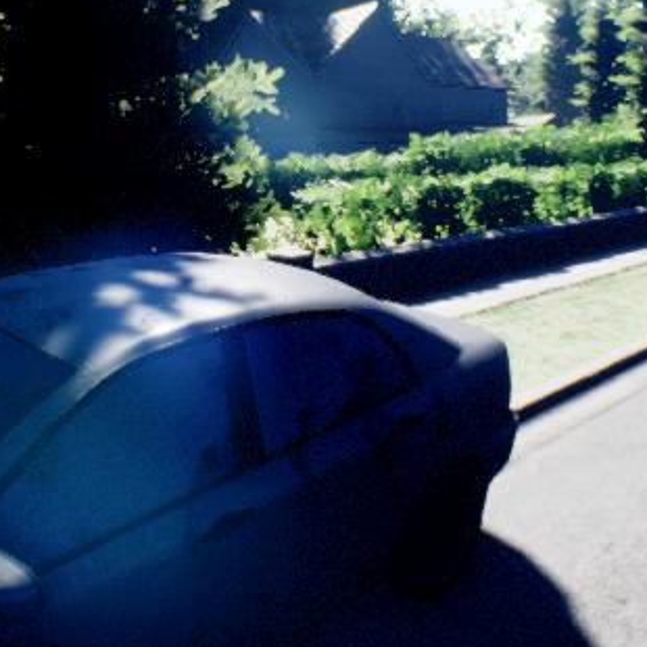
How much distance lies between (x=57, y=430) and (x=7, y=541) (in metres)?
0.33

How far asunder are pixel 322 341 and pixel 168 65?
19.7ft

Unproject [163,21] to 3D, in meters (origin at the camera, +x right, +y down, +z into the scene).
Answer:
(-1.72, -3.28, 6.69)

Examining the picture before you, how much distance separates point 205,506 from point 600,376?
5.57m

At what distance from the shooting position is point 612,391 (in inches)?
268

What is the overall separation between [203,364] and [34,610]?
1021mm

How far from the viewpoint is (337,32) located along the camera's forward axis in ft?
123

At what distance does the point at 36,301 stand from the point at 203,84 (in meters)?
6.56

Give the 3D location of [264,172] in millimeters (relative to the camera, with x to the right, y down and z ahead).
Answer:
(-2542, -6487, 27712)

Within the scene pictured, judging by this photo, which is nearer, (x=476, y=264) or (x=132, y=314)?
(x=132, y=314)

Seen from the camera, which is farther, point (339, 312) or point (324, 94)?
point (324, 94)

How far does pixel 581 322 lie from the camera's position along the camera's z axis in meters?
8.87

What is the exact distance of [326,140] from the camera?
3563 centimetres

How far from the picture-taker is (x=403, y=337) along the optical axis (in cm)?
340

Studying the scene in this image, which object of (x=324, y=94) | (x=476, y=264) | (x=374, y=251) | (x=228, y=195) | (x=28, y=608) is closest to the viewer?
(x=28, y=608)

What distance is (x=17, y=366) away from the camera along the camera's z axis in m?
2.29

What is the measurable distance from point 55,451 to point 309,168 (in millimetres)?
25059

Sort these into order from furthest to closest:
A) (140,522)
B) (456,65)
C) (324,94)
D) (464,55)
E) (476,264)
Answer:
(464,55)
(456,65)
(324,94)
(476,264)
(140,522)

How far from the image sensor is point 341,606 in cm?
321

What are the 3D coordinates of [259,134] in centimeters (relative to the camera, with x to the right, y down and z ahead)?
(-386, -1155, 3927)

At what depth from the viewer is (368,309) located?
326 cm

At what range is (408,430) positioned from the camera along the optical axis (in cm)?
327

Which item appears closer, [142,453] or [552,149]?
[142,453]
